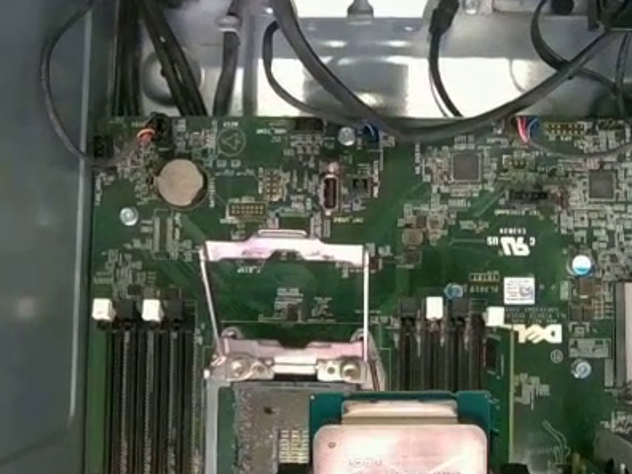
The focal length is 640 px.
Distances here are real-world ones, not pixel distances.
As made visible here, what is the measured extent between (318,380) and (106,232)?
113 mm

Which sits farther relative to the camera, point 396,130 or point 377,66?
point 377,66

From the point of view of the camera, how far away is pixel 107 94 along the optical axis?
298 mm

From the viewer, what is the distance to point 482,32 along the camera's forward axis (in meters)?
0.287

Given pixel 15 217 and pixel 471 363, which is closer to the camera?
pixel 15 217

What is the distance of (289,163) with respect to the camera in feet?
0.910

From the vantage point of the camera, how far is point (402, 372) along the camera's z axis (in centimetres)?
26.1

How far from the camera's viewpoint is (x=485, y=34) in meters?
0.286

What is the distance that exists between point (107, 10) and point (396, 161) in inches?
5.84

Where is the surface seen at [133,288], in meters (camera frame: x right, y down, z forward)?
(-0.078, 0.022, 0.279)

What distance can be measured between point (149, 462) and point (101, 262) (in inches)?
3.44

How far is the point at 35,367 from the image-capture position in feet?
0.801

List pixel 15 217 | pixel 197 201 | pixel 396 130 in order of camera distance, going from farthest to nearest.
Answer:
1. pixel 197 201
2. pixel 396 130
3. pixel 15 217

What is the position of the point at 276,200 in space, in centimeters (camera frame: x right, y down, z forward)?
(-1.6, -1.6, 27.6)

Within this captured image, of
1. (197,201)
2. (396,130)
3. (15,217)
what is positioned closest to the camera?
(15,217)

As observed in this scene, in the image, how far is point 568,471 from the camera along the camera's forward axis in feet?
0.836

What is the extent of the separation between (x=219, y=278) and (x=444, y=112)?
0.407ft

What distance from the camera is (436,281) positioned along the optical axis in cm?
26.7

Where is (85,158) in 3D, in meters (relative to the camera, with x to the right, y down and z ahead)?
(-0.092, -0.031, 0.263)

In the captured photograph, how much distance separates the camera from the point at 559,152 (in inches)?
10.45

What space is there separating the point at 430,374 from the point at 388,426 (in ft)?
0.367

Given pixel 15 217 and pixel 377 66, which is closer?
pixel 15 217

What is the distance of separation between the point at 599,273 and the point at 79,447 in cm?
23.3
